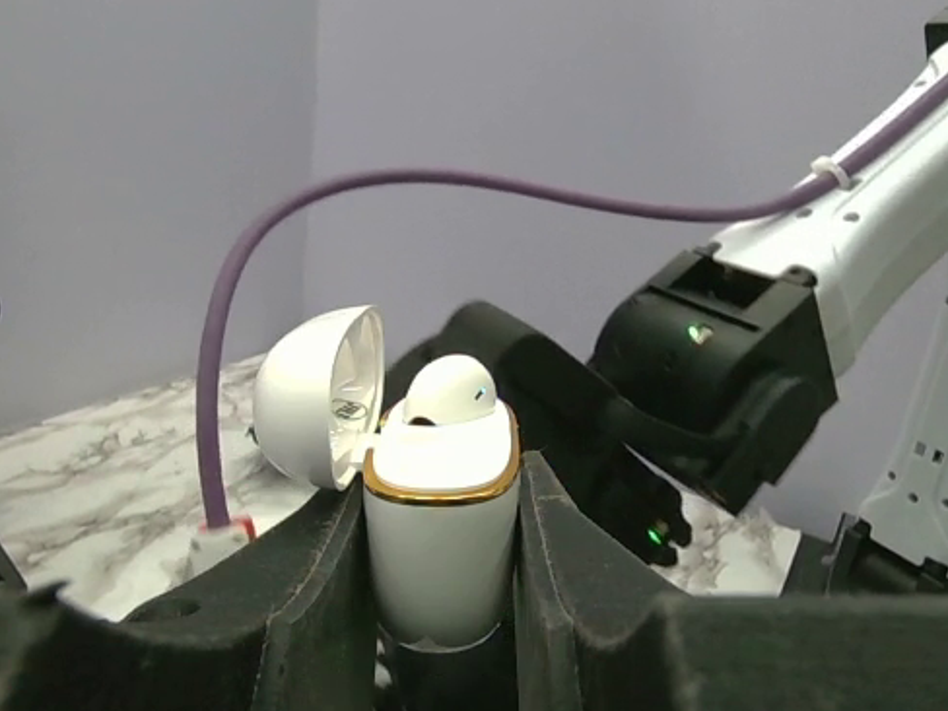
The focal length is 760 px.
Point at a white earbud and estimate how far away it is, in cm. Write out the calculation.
Pixel: (453, 387)
Opposite edges: (408, 390), (494, 390)
Span in pixels = 494 − 408 = 86 px
True span ≈ 1.5 cm
Distance from the camera = focal length × true span / span in pixels = 760 × 1.5 / 86 = 13.3 cm
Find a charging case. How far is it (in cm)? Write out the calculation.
Pixel: (441, 490)
Opposite edges: (310, 321), (506, 605)
Span in pixels = √((506 − 310)² + (605 − 321)²) = 345 px
True span ≈ 5.1 cm
Distance from the camera = focal length × true span / span in pixels = 760 × 5.1 / 345 = 11.2 cm
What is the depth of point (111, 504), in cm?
65.2
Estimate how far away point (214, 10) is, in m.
0.83
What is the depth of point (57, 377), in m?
0.79
